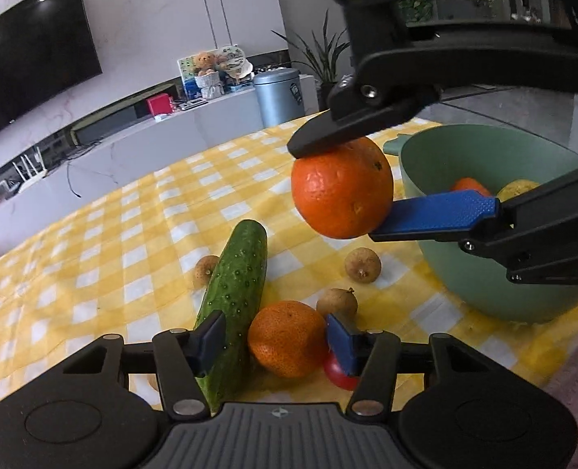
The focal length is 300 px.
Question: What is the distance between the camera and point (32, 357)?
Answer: Close to 19.8 centimeters.

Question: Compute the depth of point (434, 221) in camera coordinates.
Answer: Depth: 10.0 centimeters.

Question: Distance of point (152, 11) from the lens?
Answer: 128.2 centimeters, roughly.

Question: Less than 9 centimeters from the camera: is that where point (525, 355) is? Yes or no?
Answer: no

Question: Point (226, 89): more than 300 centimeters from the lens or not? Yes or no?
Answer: no

